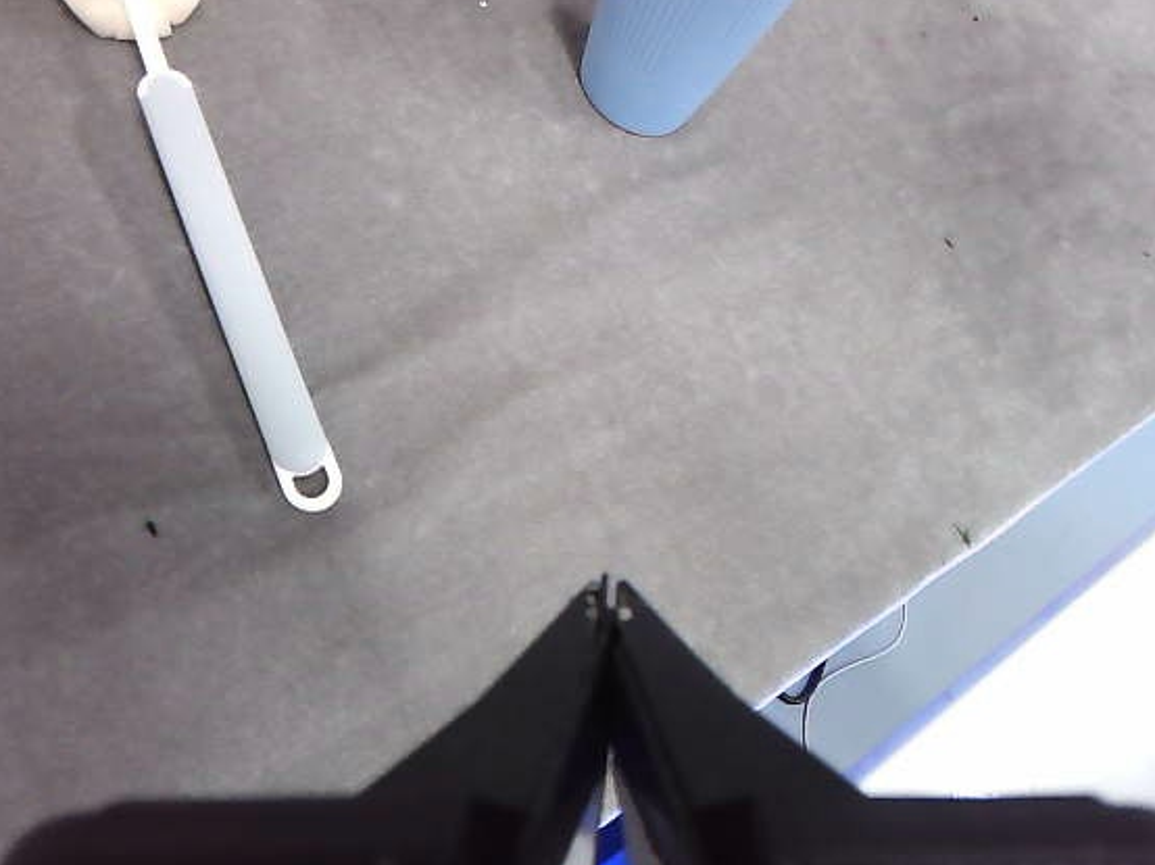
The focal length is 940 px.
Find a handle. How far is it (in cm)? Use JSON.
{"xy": [228, 263], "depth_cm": 32.2}
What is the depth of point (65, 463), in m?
0.293
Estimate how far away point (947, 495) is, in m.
0.416
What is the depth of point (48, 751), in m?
0.261
